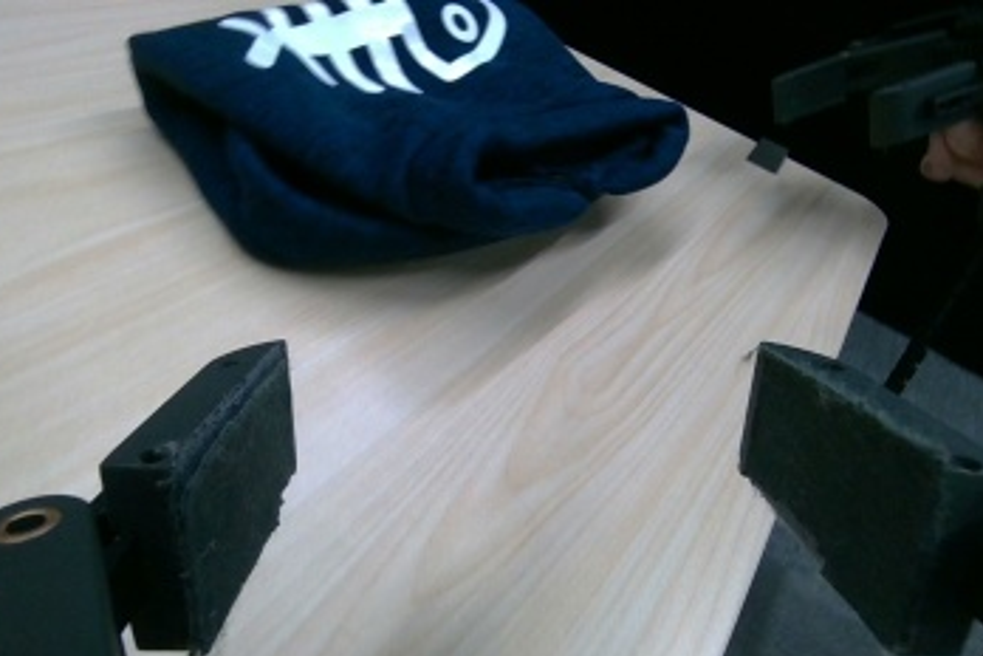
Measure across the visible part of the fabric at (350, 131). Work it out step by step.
Actual size: about 19.8 cm
Edge pixels: (175, 151), (647, 99)
Size in the image = sqrt((647 - 175)^2 + (151 - 99)^2) = 475 px
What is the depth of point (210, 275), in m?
0.205
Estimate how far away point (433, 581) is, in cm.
14.9
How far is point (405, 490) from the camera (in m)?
0.165
